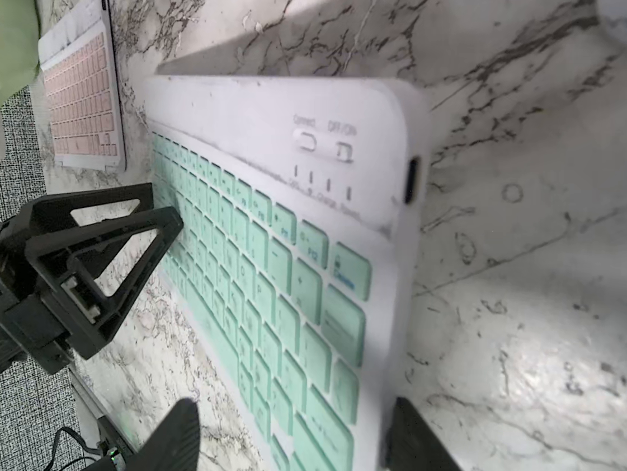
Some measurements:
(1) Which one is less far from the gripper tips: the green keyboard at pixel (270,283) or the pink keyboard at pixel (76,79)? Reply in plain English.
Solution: the green keyboard
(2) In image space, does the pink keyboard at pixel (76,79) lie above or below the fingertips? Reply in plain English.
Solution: In the image, the pink keyboard at pixel (76,79) is above the fingertips.
